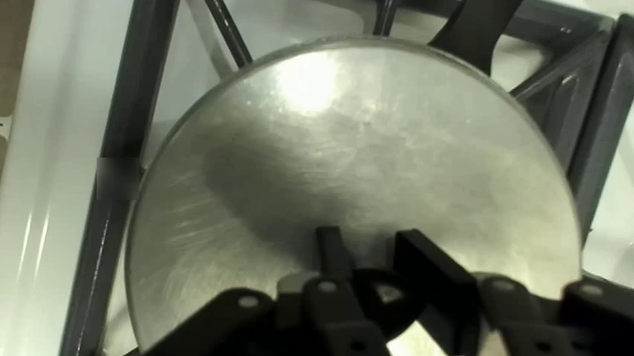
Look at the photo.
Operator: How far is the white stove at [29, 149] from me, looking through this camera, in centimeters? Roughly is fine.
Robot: 27 centimeters, roughly.
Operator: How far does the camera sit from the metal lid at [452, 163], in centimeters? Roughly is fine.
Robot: Roughly 17 centimeters.
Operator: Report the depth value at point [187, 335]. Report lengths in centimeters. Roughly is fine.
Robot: 11 centimeters.
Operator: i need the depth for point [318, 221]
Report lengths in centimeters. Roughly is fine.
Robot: I'd estimate 17 centimeters.
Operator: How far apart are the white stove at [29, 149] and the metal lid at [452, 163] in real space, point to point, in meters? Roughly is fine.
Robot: Best guess: 0.21 meters.
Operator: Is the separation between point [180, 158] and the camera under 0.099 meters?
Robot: no
